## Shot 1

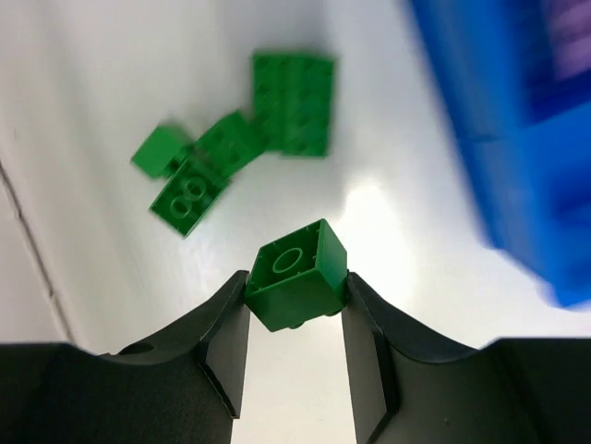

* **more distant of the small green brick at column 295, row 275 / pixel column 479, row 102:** Pixel column 479, row 102.
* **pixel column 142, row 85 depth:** 236 mm.
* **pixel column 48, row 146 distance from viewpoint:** 250 mm.
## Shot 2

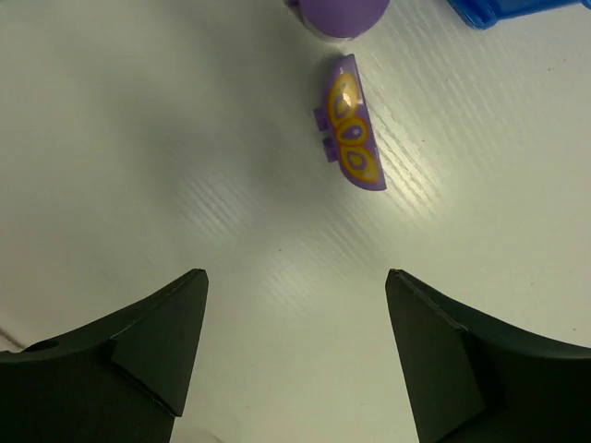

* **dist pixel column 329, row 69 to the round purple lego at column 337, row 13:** 37 mm.
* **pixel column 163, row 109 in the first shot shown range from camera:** 240 mm.
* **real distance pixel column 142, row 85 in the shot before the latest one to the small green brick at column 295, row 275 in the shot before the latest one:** 187 mm.
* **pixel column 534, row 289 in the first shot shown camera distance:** 262 mm.
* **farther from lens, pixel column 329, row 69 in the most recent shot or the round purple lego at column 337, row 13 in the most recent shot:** Pixel column 329, row 69 in the most recent shot.
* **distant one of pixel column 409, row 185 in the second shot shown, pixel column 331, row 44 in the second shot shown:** Pixel column 409, row 185 in the second shot shown.
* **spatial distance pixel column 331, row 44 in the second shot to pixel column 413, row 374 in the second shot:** 151 mm.
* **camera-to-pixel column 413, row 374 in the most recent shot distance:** 116 mm.
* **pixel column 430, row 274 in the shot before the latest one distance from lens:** 263 mm.
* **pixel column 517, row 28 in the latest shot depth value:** 174 mm.
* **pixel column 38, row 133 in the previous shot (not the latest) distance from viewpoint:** 248 mm.
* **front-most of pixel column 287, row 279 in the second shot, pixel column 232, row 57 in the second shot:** Pixel column 232, row 57 in the second shot.
